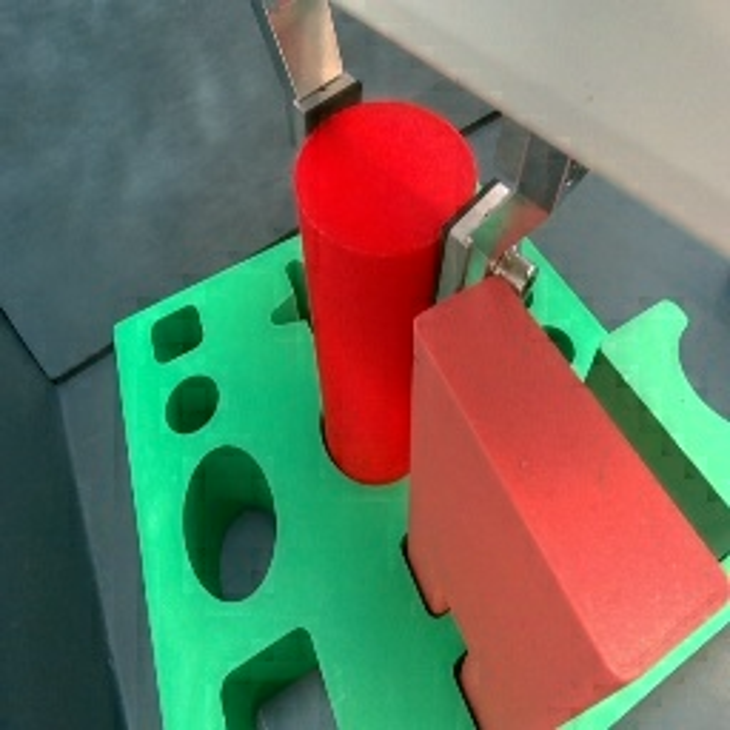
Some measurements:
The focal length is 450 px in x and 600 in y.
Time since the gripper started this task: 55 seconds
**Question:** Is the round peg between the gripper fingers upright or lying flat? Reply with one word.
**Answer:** Upright

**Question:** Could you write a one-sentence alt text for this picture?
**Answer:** A metal gripper holds a red cylinder at a green board with shaped holes, beside a large red block.

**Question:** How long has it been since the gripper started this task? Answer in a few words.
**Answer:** 55 seconds

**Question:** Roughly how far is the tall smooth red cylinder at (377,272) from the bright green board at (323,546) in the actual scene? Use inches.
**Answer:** 3.9 in

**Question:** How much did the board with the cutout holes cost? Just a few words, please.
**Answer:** Can't tell from the photo

